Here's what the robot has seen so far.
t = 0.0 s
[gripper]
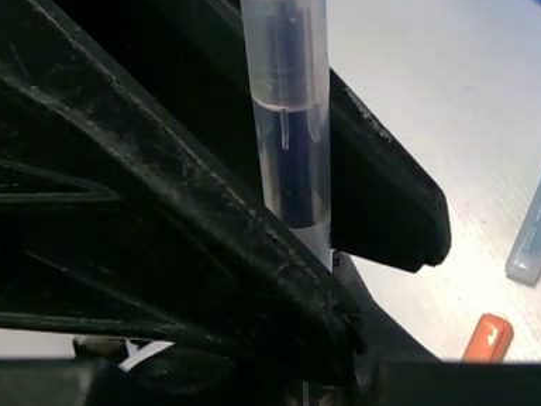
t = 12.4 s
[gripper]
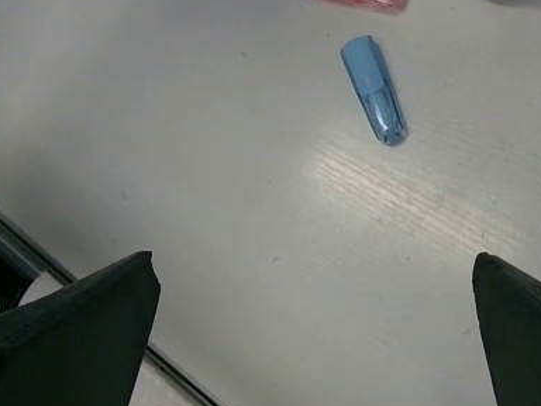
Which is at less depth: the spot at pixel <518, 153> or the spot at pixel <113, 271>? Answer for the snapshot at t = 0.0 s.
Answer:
The spot at pixel <113, 271>.
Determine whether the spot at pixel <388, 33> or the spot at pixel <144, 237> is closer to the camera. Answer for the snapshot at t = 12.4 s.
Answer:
The spot at pixel <388, 33>.
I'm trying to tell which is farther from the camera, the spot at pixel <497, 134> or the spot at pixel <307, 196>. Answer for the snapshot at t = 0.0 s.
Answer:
The spot at pixel <497, 134>.
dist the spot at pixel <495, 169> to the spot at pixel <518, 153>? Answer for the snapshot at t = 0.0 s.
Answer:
Approximately 0.024 m.
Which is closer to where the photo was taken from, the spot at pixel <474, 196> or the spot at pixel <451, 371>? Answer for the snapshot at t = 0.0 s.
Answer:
The spot at pixel <451, 371>.
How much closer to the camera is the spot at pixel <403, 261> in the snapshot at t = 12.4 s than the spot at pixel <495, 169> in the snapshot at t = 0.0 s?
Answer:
0.067 m.
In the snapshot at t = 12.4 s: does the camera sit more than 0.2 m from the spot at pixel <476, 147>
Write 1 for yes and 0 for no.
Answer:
1
